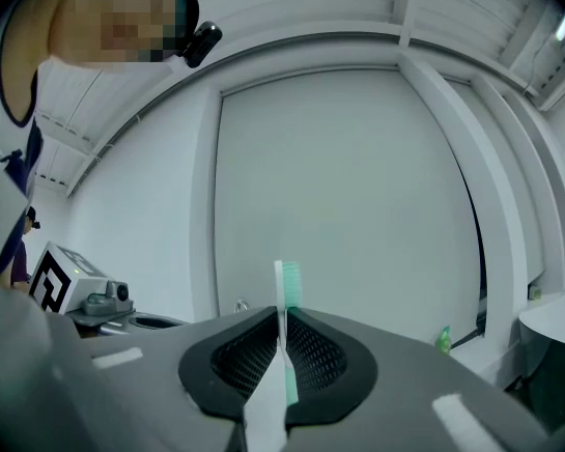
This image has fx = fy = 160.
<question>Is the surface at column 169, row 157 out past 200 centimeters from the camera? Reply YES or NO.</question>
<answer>NO</answer>
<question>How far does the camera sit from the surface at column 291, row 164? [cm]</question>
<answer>82.6</answer>
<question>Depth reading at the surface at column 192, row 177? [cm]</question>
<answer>74.6</answer>
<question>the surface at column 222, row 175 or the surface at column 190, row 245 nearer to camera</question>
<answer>surface at column 190, row 245</answer>
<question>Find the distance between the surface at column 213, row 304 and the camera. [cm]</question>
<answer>72.2</answer>
